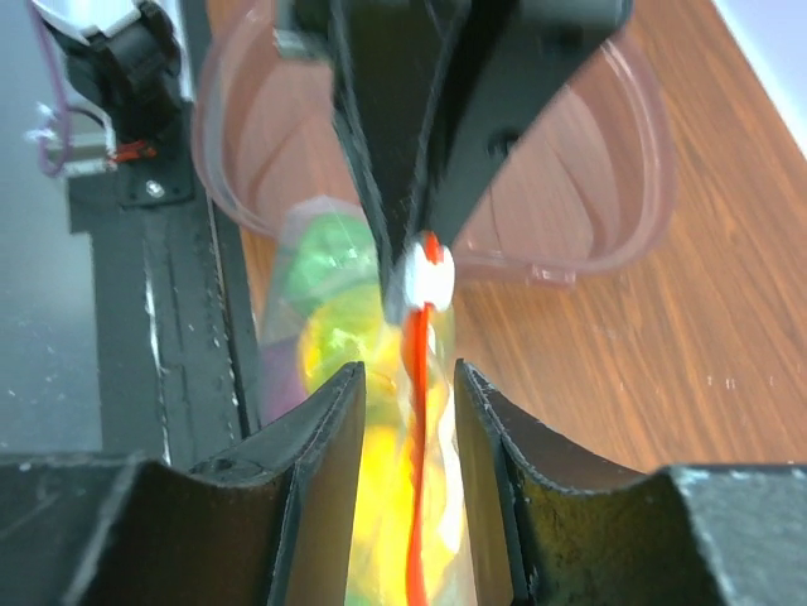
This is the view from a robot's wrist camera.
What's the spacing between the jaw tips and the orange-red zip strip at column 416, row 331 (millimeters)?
roughly 17 mm
